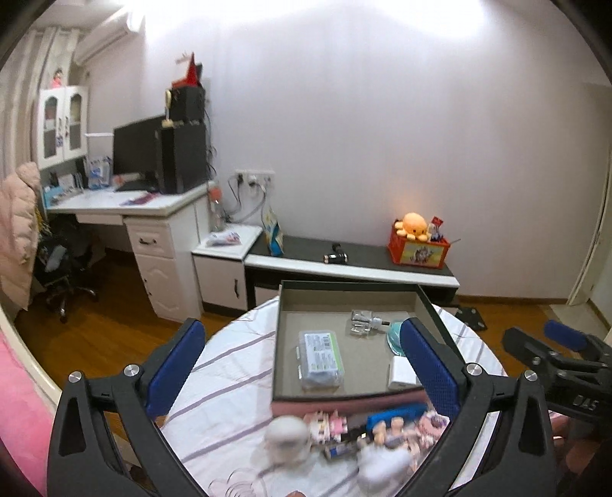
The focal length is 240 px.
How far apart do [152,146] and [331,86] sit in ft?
3.599

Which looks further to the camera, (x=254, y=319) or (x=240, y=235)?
(x=240, y=235)

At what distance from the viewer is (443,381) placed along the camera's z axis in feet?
0.210

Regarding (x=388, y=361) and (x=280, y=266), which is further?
(x=280, y=266)

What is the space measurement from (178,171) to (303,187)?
0.698m

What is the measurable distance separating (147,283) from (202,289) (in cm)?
33.2

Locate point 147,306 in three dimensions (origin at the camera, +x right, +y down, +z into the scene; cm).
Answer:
(-103.3, 37.1, 132.7)

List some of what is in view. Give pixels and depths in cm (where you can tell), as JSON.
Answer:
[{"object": "clear glass bottle", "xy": [362, 321]}, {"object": "green label", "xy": [334, 352], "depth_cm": 31.4}, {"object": "white charger", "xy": [402, 373], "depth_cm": 28.7}, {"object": "clear dome", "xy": [394, 335]}, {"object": "dark-rimmed shallow box", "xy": [280, 344]}]

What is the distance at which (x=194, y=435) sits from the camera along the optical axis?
8.04 inches

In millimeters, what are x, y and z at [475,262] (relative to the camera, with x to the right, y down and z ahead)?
(1281, 79, 1384)

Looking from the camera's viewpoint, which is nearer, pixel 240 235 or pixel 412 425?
pixel 412 425

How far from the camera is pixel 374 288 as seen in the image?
43.7 cm

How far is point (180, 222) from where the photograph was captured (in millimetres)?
1036

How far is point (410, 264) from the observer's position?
122.6 cm

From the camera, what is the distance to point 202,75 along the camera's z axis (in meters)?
1.055

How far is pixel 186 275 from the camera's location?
1139 millimetres

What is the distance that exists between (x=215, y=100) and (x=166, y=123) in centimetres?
37.7

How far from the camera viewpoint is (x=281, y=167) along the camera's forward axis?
1289 mm
